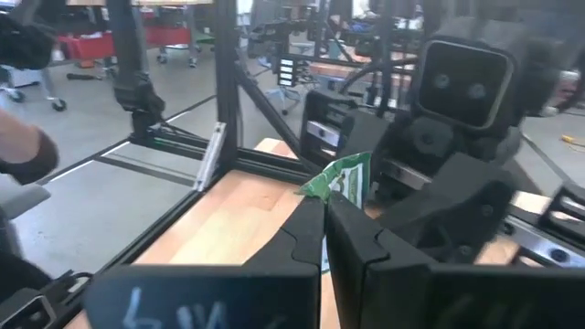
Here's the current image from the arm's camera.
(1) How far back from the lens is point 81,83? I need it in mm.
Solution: Roughly 3878mm from the viewpoint.
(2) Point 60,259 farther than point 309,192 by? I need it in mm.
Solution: Estimated 1249mm.
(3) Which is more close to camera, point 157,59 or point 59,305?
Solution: Closer: point 59,305
